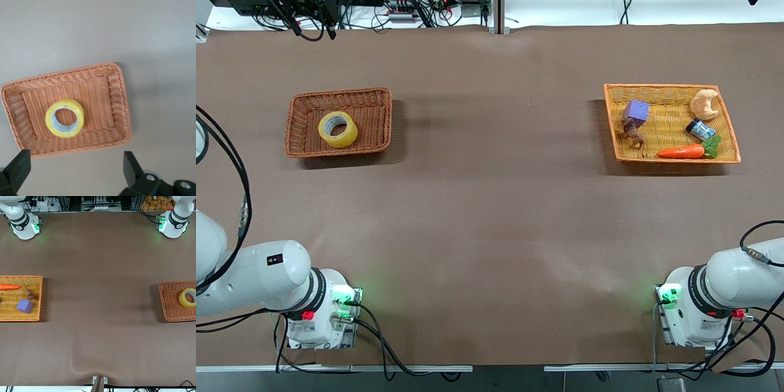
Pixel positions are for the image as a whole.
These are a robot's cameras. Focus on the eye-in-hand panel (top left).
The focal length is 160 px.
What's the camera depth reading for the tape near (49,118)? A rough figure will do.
Depth: 454 mm.
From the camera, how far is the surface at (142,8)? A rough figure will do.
Approximately 447 mm.
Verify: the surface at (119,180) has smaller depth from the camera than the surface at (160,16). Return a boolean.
False
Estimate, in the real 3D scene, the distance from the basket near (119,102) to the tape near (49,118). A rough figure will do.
roughly 209 mm
